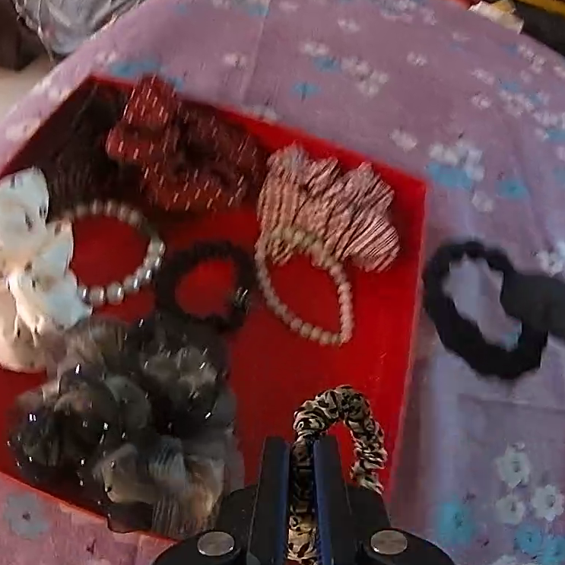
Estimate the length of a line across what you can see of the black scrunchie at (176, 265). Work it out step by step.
Real size ≈ 5.1 cm
Opposite edges: (160, 266), (252, 296)
Apparent size = √((252 - 160)² + (296 - 266)²) = 97 px
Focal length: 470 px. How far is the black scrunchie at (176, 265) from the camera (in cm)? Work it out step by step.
Distance = focal length · real size / apparent size = 470 · 5.1 / 97 = 24.7 cm
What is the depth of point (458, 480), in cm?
23.3
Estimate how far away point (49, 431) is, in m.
0.141
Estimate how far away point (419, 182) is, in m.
0.278
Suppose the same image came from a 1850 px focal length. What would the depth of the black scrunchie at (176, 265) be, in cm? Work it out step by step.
Distance = focal length · real size / apparent size = 1850 · 5.1 / 97 = 97.3 cm
